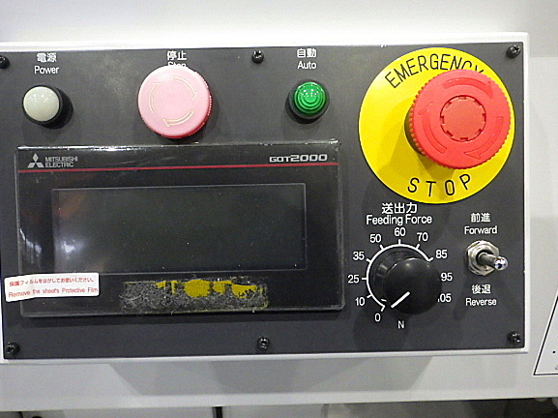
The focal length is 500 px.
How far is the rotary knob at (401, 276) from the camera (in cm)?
22.0
